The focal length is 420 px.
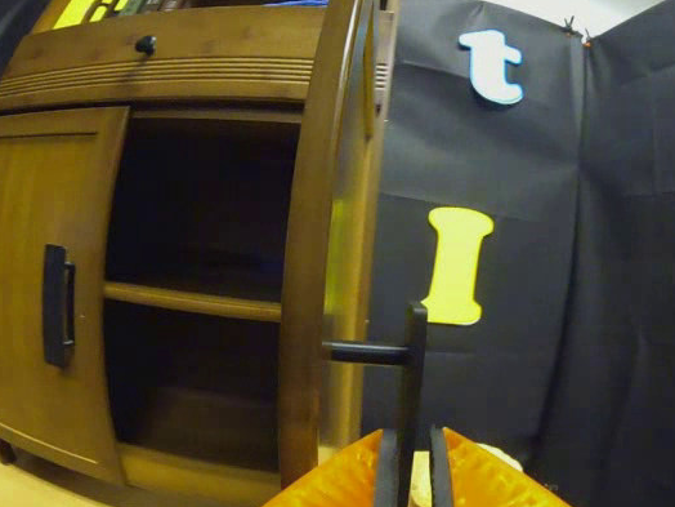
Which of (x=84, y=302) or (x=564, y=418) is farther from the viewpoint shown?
(x=564, y=418)

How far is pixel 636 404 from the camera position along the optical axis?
70.9 centimetres

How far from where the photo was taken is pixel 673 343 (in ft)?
2.110

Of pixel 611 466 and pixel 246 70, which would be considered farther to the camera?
pixel 611 466

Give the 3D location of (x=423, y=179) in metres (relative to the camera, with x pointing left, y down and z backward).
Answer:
(-0.213, -0.210, -1.008)

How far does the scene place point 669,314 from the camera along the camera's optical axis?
66.9cm

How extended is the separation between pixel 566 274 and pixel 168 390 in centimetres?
105.0

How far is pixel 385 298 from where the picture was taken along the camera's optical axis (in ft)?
3.290

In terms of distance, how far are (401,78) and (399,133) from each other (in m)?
0.185

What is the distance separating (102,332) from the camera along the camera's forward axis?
0.404m

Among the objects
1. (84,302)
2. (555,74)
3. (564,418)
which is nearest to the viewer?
(84,302)

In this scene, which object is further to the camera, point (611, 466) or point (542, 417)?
point (542, 417)

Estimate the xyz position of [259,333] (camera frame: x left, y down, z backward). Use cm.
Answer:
(14.8, 16.8, -75.0)

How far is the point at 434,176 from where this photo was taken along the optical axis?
101.1 centimetres

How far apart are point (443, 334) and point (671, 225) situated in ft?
2.109

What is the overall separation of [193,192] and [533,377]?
1.020m

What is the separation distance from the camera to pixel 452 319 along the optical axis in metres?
1.016

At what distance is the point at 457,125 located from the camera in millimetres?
1017

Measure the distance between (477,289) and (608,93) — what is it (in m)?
0.770

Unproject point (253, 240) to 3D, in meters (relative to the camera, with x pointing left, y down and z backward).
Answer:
(0.159, -0.026, -0.762)

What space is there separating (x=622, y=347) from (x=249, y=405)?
0.854m

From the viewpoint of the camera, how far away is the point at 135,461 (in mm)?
432

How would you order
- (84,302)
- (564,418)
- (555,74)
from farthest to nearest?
(555,74) → (564,418) → (84,302)
